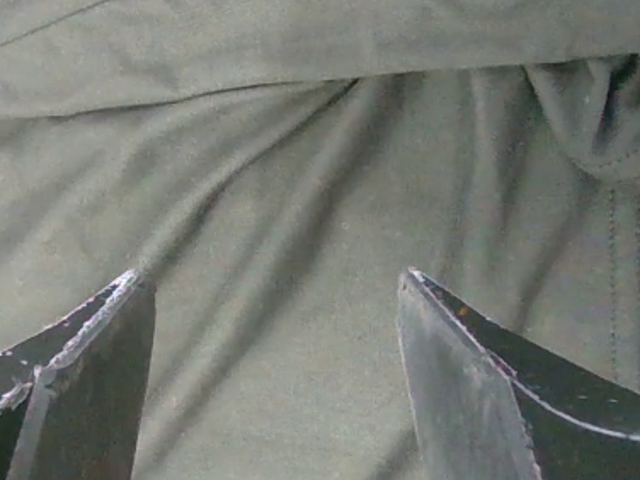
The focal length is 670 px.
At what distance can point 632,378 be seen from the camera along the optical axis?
0.635 feet

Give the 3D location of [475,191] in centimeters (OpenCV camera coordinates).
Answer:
(4.5, -1.4, 19.8)

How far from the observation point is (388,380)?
21.6 centimetres

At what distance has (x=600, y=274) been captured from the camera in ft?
0.629

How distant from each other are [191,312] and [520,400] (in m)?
0.170

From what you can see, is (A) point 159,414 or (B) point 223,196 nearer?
(B) point 223,196

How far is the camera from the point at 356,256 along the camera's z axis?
0.701ft

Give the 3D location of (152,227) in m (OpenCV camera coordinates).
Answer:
(-0.060, -0.005, 0.236)

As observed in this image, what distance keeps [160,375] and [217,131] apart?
0.302 ft

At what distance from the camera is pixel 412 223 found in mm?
206

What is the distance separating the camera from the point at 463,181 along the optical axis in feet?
0.653

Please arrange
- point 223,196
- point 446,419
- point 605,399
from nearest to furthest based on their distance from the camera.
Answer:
point 605,399 → point 446,419 → point 223,196

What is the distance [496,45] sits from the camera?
190 mm

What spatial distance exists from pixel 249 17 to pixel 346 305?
0.322 feet

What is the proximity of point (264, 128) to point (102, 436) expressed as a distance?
0.425 feet

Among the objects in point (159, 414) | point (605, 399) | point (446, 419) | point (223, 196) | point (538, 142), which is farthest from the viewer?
point (159, 414)

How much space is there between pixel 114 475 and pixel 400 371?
0.380ft

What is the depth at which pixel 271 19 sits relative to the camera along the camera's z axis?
210 millimetres

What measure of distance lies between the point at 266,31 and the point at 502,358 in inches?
5.85

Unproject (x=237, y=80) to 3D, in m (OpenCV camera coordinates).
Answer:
(-0.027, -0.053, 0.216)

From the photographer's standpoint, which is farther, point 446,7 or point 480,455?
point 446,7

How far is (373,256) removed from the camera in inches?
8.33
